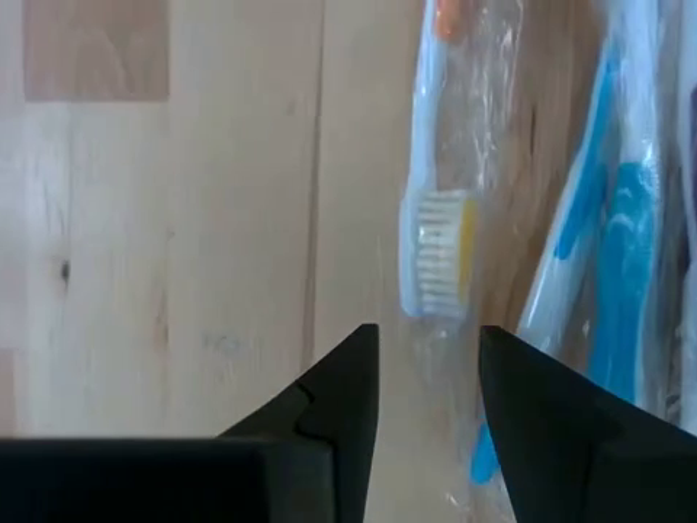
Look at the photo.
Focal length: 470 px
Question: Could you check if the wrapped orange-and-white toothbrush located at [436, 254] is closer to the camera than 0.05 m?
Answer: no

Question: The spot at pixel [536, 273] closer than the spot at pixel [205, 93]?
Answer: yes

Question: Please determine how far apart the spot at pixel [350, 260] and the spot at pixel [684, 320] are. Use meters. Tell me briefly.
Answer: Looks like 0.08 m.

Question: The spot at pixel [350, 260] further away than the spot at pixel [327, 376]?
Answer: yes

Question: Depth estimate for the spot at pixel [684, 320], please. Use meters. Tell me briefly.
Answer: Looks like 0.09 m.

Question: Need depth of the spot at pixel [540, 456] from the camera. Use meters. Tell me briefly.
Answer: 0.07 m.

